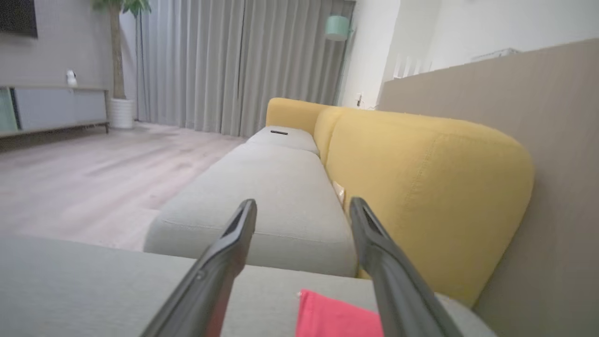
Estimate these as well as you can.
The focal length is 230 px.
Where along the depth axis is the spot at pixel <82, 235>, counting from the camera? Roughly is fine.
The distance from the camera to the spot at pixel <82, 235> is 3 ft.
Where along the depth axis is the spot at pixel <217, 49>, counting from the camera? Roughly is fine.
The distance from the camera to the spot at pixel <217, 49> is 11 ft.
Where along the depth axis is the spot at pixel <75, 129>, counting from the camera? Roughly is fine.
The distance from the camera to the spot at pixel <75, 129> is 8 ft.
Where along the depth axis is the spot at pixel <302, 15>, counting from the camera? Roughly is fine.
The distance from the camera to the spot at pixel <302, 15> is 10 ft.
Where along the depth axis is the spot at pixel <224, 55>, counting from the camera? Roughly is fine.
The distance from the camera to the spot at pixel <224, 55> is 11 ft.
Where along the depth axis is the spot at pixel <171, 60>, counting from the camera? Roughly is fine.
The distance from the camera to the spot at pixel <171, 60> is 11 ft.
Of the two, the garment at <332, 318> and the spot at pixel <510, 173>, which one is farther back?
Between the garment at <332, 318> and the spot at pixel <510, 173>, the one lying at greater depth is the spot at pixel <510, 173>.
